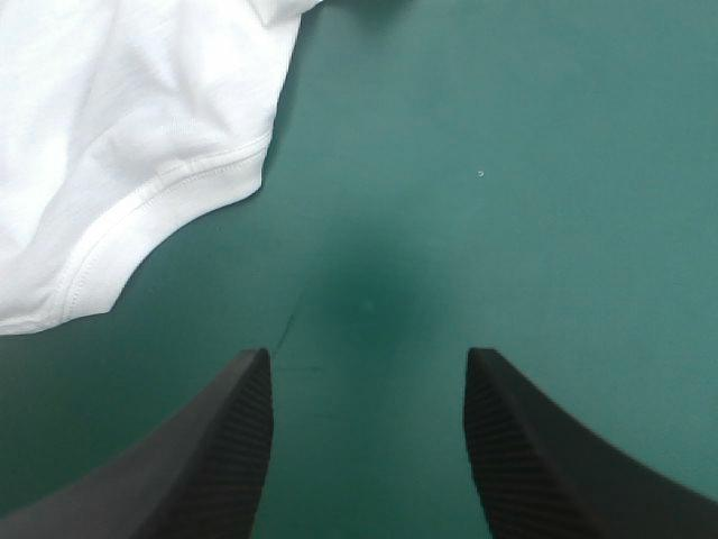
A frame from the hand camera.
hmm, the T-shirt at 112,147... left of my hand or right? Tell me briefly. Easy: left.
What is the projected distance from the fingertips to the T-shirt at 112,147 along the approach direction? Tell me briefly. 144 mm from the fingertips.
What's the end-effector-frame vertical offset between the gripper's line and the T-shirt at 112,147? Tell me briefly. Shift 25 mm up to line up.
